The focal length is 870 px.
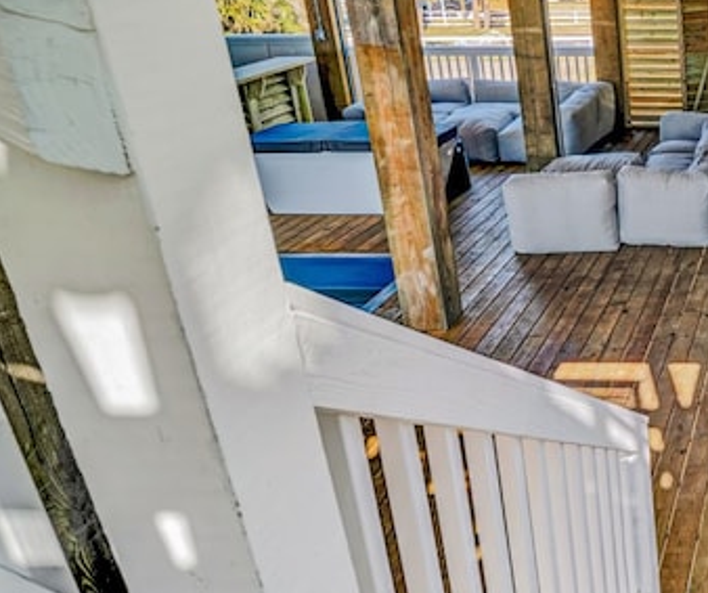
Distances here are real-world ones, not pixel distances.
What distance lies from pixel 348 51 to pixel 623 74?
10.2 feet

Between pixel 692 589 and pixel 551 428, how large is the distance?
2.00m

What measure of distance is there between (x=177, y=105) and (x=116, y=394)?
0.72 ft

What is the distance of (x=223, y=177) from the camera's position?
0.62m

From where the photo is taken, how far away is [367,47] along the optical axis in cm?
454

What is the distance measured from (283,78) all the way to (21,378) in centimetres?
881

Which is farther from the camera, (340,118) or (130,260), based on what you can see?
(340,118)

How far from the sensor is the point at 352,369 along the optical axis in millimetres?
842

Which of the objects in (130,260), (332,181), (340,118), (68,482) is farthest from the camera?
(340,118)

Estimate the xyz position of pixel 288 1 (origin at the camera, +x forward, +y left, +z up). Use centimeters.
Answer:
(1294, 97, 442)

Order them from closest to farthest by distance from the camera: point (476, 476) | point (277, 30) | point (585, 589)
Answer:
point (476, 476), point (585, 589), point (277, 30)

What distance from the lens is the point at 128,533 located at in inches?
28.8

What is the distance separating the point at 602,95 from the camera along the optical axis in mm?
8482

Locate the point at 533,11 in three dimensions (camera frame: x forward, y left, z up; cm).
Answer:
(696, -148, 237)

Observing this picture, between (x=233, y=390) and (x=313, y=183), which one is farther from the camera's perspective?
(x=313, y=183)

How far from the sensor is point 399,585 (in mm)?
3207

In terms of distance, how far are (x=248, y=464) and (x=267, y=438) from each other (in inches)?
1.1

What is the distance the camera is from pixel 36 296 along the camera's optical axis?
0.65 meters

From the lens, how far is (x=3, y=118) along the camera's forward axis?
1.79ft

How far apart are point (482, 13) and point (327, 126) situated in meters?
13.3

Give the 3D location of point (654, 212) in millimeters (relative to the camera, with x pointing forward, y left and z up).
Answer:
(5814, -2095, 583)

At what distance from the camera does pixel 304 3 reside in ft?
30.9

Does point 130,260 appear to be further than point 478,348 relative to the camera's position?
No
